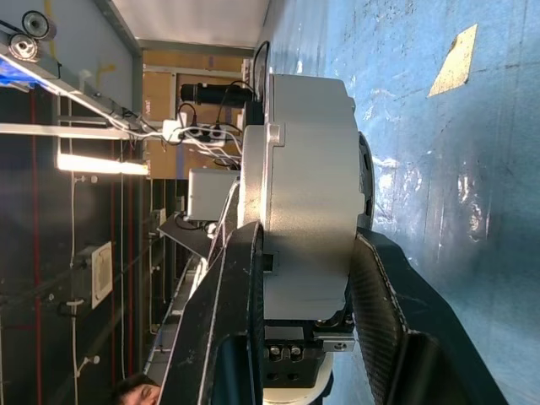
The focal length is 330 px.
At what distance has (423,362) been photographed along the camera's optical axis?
61 mm

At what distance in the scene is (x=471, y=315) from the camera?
143 mm

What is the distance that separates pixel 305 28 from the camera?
47.0 centimetres

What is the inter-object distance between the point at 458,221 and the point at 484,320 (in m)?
0.04

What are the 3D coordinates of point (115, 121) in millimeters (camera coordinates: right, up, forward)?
(-428, 235, 935)

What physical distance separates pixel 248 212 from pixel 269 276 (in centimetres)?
2.0

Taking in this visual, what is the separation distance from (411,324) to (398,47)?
0.682 ft

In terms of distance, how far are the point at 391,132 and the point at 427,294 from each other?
0.17 meters

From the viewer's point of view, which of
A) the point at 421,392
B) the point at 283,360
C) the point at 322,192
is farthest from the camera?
the point at 283,360

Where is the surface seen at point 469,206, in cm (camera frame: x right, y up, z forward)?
(9.0, -0.1, 14.7)

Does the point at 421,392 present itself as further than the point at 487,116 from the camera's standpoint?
No

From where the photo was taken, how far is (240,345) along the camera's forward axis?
61 millimetres

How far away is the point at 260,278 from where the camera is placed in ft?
0.25

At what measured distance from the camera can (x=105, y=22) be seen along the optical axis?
84.2 cm

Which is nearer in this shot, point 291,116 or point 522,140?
point 291,116

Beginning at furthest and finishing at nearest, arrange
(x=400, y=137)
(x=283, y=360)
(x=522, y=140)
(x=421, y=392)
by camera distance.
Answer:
(x=400, y=137) → (x=283, y=360) → (x=522, y=140) → (x=421, y=392)

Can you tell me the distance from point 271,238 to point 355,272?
24 millimetres

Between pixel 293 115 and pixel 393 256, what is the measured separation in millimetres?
47

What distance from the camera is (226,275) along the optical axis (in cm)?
7.1

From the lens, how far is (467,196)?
14.9 cm

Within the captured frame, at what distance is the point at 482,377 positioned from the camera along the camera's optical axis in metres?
0.05

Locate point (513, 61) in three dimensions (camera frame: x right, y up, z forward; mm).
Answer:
(95, 56, 127)

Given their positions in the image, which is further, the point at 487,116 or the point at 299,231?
the point at 487,116
